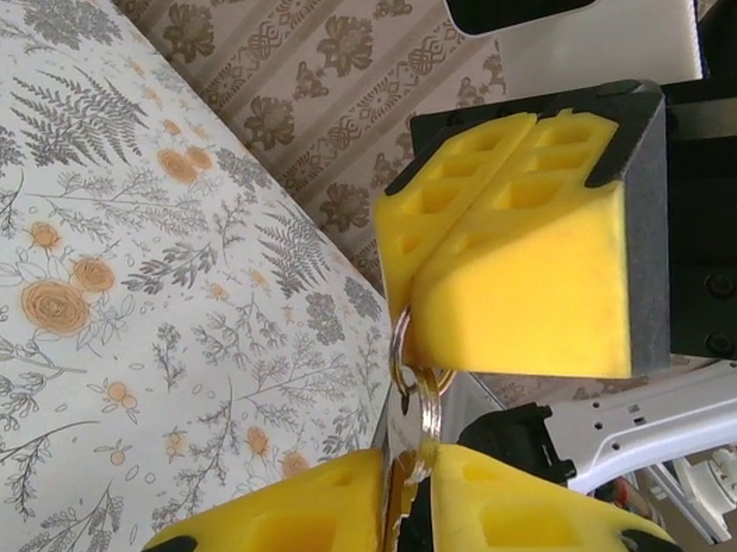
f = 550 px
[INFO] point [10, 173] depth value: 15.0 inches
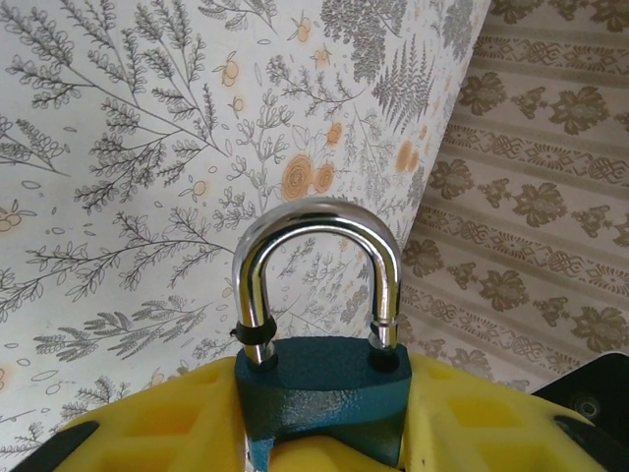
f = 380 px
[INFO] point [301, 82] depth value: 10.5 inches
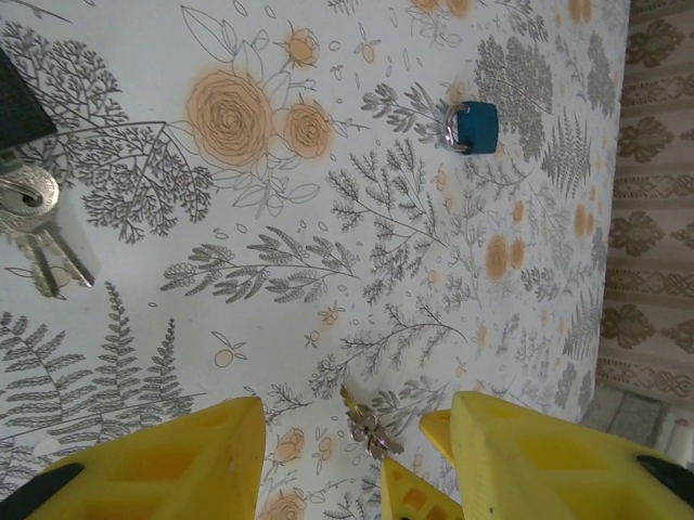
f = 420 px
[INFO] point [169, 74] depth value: 6.3 inches
